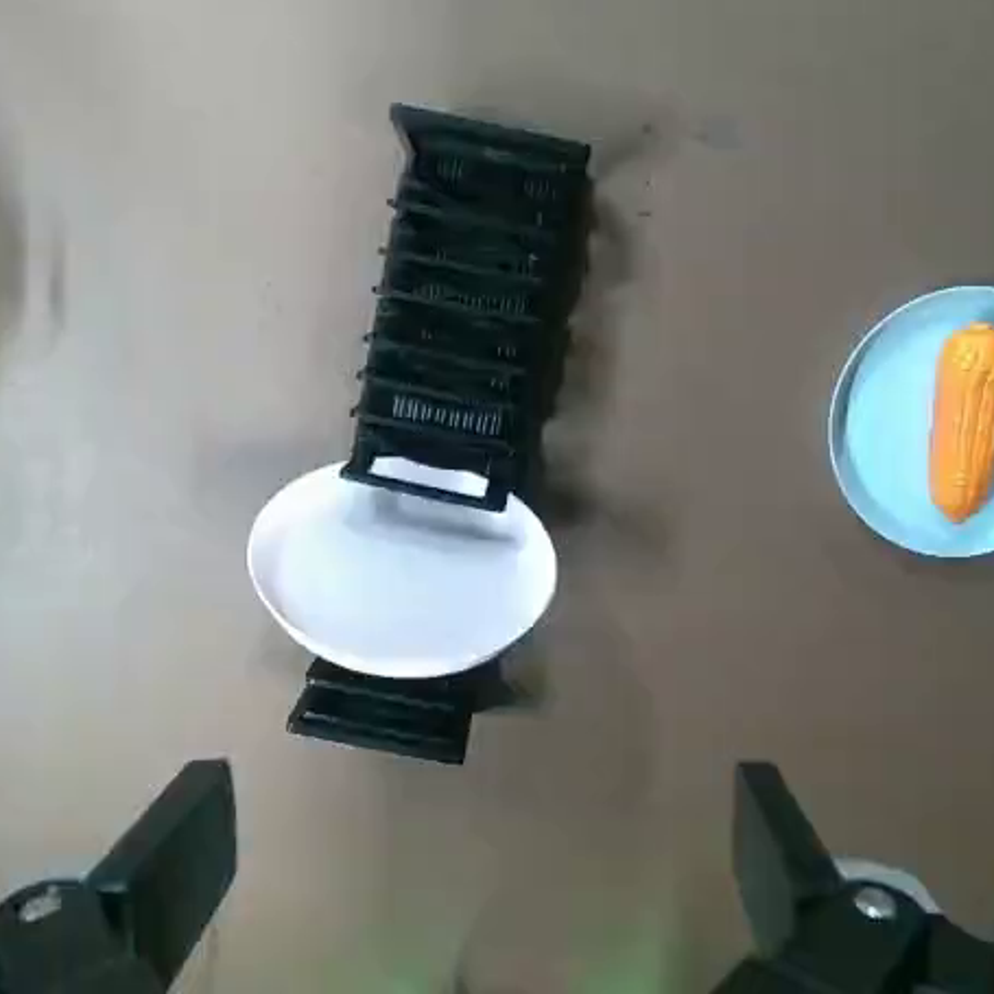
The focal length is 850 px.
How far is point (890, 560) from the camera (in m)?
0.608
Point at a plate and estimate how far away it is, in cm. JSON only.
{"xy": [883, 438], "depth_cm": 58.9}
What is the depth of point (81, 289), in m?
0.585
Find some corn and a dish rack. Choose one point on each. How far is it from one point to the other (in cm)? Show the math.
Corn: at (971, 420), depth: about 54.9 cm
Dish rack: at (468, 317), depth: about 54.7 cm
Difference in the image plane: about 33.4 cm
Depth difference = 54.9 - 54.7 = 0.2 cm
Straight-line distance = sqrt(difference in the image plane^2 + depth difference^2) = sqrt(33.4^2 + 0.2^2) = 33.4 cm
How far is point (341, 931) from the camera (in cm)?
66.4
